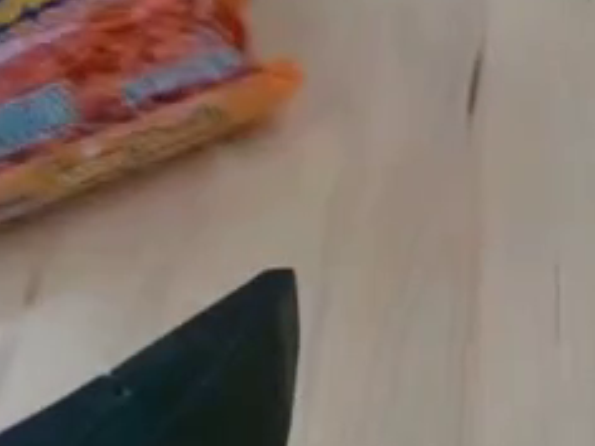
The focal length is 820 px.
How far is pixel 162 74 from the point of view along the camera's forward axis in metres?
0.242

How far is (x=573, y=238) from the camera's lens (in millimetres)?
203

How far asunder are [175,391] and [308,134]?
7.37 inches

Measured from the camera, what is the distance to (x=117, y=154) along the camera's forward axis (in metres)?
0.246

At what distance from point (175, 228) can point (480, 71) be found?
104 mm

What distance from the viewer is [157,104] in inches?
9.49

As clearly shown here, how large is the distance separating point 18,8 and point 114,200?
6.5cm

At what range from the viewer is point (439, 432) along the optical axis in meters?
0.191

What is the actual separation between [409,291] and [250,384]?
13.3 centimetres

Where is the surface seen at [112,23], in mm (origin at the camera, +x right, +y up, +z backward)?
(-53, 59, -248)

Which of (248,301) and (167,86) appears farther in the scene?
(167,86)

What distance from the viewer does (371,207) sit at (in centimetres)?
23.2

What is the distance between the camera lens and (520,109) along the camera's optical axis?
9.05 inches

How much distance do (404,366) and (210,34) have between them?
0.368 feet

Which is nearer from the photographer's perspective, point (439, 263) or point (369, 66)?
point (439, 263)

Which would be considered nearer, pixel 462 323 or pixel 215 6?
pixel 462 323

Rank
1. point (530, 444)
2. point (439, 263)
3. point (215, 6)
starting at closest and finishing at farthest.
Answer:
point (530, 444) → point (439, 263) → point (215, 6)

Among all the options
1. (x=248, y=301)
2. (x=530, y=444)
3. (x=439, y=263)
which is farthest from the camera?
(x=439, y=263)

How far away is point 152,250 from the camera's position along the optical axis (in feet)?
0.832

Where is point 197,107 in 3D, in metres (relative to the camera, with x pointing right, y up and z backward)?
(-0.028, 0.034, -0.241)

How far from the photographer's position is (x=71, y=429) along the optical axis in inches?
2.68

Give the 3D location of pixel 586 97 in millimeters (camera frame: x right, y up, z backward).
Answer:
(83, 36, -224)

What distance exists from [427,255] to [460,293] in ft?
0.049
